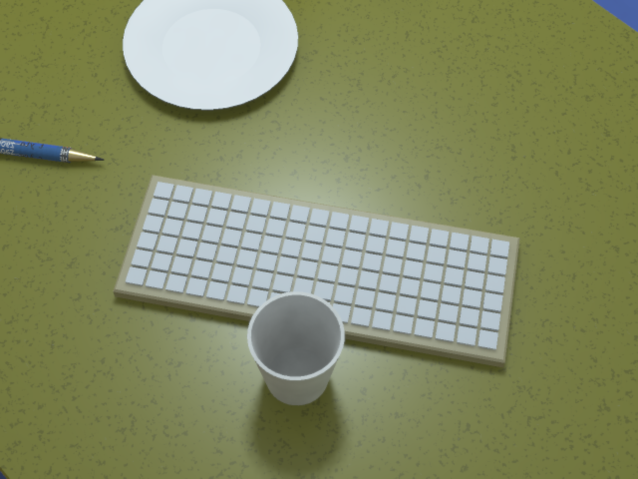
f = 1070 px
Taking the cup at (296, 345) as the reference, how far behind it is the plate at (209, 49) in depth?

About 17.5 cm

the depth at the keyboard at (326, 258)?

About 98.8 cm

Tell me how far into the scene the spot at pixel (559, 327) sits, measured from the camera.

About 97.3 cm

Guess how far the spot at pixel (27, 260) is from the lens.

About 100.5 cm

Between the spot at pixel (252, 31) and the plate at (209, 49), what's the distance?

About 5.1 cm

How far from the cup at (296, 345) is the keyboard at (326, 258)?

About 8.8 cm

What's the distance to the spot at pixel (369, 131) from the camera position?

About 108.2 cm

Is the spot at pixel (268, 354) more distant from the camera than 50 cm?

Yes

